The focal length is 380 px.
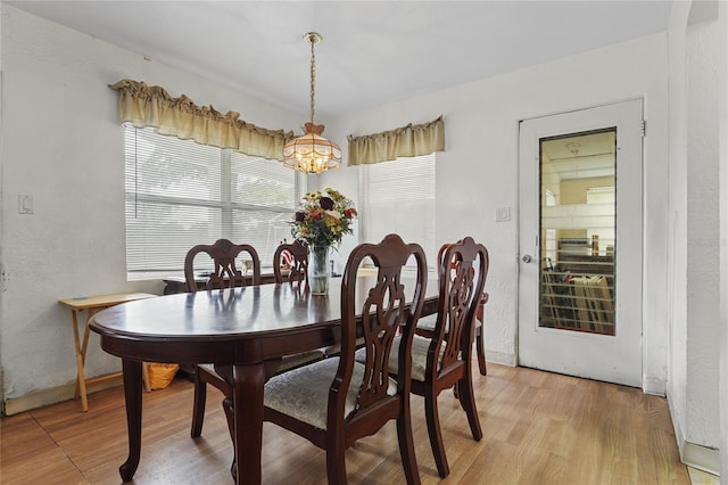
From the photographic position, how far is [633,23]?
99.5 inches

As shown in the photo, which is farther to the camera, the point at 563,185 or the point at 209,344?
the point at 563,185

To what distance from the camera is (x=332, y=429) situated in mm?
1269

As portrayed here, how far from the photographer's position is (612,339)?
2.80 m

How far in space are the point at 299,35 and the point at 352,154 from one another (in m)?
1.65

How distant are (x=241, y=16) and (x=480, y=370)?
3054 mm

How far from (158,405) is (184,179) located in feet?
6.08

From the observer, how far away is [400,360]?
5.09 ft

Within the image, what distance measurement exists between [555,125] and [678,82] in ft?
2.97

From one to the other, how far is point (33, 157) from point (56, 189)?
223 mm

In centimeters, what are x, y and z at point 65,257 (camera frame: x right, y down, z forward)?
(-202, 10, 255)

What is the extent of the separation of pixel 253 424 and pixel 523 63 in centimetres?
324

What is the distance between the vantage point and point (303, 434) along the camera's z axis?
136 centimetres

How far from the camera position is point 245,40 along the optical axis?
2.71 metres

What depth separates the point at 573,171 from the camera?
297 centimetres

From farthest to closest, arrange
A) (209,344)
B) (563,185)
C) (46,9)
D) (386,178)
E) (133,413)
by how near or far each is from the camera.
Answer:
(386,178)
(563,185)
(46,9)
(133,413)
(209,344)

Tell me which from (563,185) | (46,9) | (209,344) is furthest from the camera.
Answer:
(563,185)

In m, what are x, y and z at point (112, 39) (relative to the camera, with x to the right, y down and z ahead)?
(-1.80, -1.45, 2.69)

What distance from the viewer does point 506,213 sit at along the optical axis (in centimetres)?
324

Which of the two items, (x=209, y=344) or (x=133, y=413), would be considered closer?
(x=209, y=344)

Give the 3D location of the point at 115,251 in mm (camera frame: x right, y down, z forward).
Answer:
(-1850, 64, 2807)

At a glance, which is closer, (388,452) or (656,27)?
(388,452)

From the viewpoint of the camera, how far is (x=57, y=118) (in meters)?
2.51
